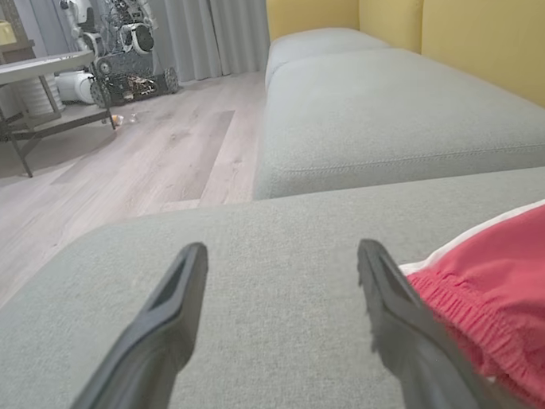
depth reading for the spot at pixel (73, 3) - 312.1 centimeters
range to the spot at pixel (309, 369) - 23.3 centimeters
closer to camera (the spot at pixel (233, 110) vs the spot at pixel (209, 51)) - the spot at pixel (233, 110)
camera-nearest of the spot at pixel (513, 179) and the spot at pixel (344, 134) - the spot at pixel (513, 179)
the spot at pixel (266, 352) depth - 25.0 centimeters
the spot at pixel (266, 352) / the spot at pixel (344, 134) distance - 50.1 centimeters
